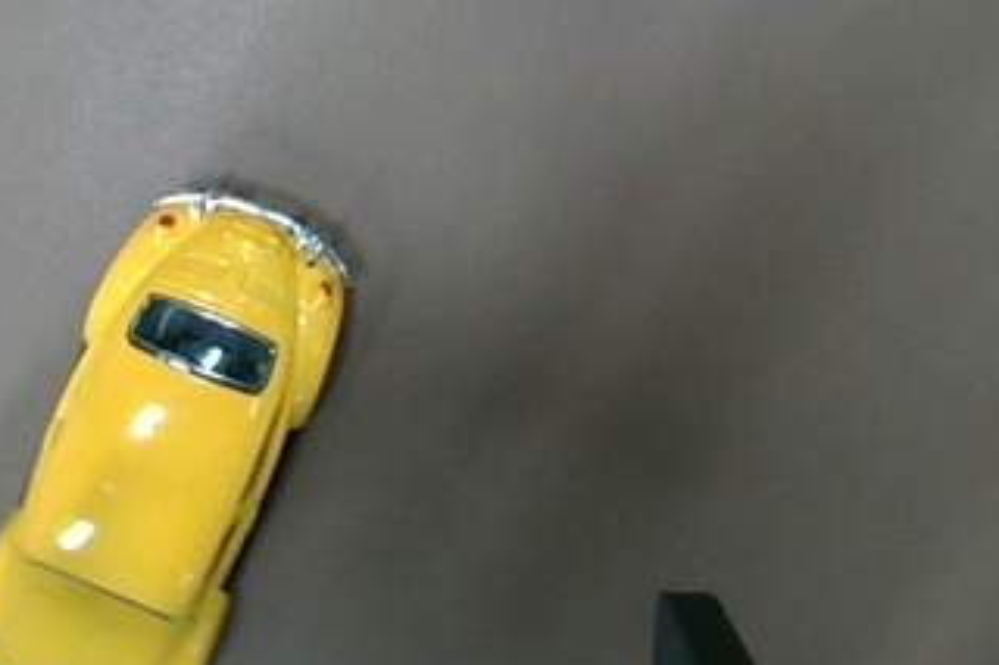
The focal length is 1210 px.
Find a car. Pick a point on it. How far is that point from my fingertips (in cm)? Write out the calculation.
Where the fingertips would meet: pixel (302, 621), depth ≈ 16.4 cm
Car: pixel (95, 616), depth ≈ 22.3 cm
Ahead = object depth − fingertip depth = 22.3 − 16.4 = 5.9 cm
Right of the fingertips ≈ -4.2 cm
Down from the fingertips ≈ 2.1 cm
Straight-line distance = √(ahead² + right² + down²) = √(5.9² + (-4.2)² + 2.1²) = 7.5 cm
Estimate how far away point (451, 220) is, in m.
0.239
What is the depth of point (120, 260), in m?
0.229
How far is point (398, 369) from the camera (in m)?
0.242
